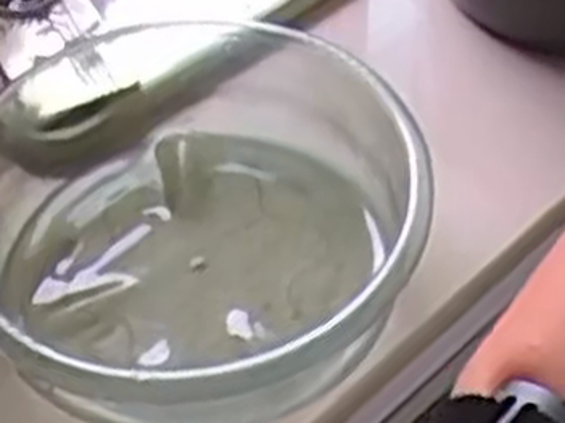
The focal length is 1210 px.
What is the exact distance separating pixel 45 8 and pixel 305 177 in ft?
0.765

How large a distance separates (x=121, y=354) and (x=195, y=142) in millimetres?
171

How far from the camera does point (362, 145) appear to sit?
30.57 inches

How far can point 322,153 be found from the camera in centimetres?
80.3

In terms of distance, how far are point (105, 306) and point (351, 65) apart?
20.7 centimetres

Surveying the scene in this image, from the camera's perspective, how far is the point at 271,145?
0.812 metres

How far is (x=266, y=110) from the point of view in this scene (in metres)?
0.809

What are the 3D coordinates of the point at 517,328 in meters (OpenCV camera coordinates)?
(0.067, 0.033, 0.343)

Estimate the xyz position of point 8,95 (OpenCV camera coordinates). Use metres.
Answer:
(-0.180, -0.076, 0.799)

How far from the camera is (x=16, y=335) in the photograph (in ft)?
2.034

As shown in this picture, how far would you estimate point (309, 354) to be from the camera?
60.6cm

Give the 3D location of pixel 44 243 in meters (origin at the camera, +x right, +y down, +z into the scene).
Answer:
(-0.152, 0.020, 0.785)

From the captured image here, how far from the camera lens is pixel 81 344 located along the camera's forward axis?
0.722 meters

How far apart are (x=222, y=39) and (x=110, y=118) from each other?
0.094 m

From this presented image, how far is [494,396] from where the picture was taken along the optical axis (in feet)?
1.083

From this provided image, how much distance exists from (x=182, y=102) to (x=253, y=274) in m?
0.143

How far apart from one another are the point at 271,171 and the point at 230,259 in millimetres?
78

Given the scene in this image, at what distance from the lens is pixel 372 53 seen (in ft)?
4.366
